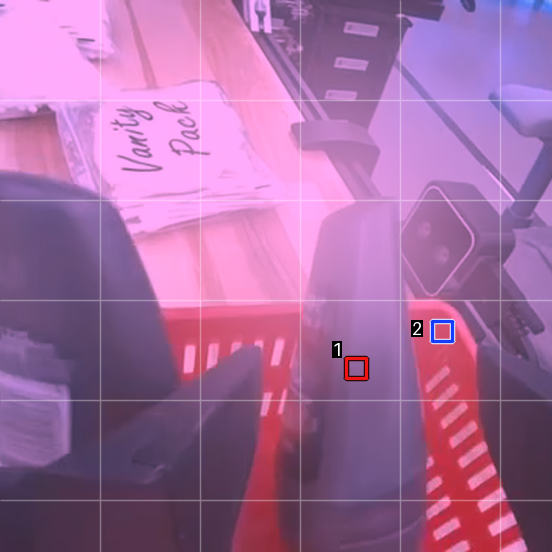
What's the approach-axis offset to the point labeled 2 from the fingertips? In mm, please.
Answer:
59
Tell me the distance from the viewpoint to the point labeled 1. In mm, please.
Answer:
96
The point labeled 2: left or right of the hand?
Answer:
right
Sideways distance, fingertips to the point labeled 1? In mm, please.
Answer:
left 5
